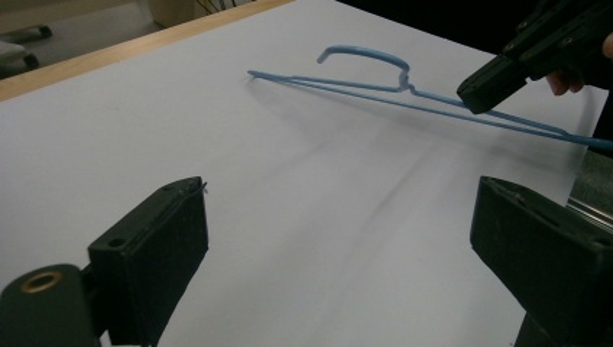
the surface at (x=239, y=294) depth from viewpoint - 20.7 centimeters.
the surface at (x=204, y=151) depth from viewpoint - 29.8 centimeters.
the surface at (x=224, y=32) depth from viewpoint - 47.5 centimeters.
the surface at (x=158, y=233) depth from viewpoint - 6.9 centimeters.
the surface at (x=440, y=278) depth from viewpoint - 22.0 centimeters.
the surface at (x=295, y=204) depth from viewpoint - 26.0 centimeters.
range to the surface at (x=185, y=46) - 43.9 centimeters.
